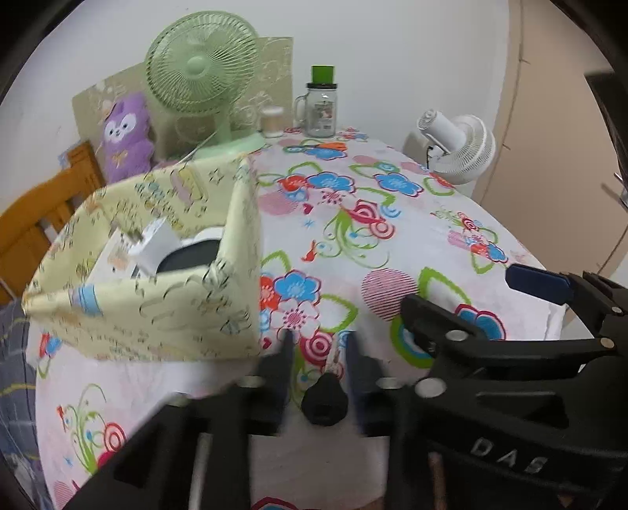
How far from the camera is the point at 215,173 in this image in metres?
0.198

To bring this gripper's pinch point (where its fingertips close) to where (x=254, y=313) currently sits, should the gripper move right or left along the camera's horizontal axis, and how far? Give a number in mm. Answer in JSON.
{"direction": "left", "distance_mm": 39}

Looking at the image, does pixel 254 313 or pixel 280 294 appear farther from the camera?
pixel 280 294

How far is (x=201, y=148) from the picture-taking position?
439 mm

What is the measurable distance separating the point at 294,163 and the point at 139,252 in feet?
1.047

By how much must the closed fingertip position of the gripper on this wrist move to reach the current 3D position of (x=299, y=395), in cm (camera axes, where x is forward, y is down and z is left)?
(2.2, 5.0, 1.2)

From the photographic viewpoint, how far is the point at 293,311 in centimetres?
19.9

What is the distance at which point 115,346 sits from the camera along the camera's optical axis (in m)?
0.127

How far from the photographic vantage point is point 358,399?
2.88 inches

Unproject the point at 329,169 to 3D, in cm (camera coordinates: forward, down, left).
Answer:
(38.4, -17.9, -2.3)

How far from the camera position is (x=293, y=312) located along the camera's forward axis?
198mm

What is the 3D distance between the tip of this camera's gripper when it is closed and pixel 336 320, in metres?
0.066

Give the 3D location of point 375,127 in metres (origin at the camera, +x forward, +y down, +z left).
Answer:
(0.687, -0.496, -0.200)

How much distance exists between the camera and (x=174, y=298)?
0.099 metres

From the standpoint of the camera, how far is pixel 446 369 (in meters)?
0.061

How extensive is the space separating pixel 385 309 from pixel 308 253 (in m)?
0.096

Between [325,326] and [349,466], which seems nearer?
[349,466]

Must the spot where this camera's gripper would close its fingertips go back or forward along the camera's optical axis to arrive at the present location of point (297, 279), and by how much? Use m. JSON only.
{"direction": "forward", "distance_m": 0.092}

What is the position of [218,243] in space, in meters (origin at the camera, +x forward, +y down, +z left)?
(0.197, -0.027, 0.085)

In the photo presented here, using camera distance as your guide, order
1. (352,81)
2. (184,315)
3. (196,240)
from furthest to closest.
(352,81), (196,240), (184,315)

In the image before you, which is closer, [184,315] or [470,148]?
[184,315]

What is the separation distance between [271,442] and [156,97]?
0.523 m

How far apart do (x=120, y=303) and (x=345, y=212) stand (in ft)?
0.861

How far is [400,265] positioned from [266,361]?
187 mm

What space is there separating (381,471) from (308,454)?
0.051 metres

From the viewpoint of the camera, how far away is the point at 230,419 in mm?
57

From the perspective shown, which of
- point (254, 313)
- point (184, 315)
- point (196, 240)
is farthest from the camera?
point (196, 240)
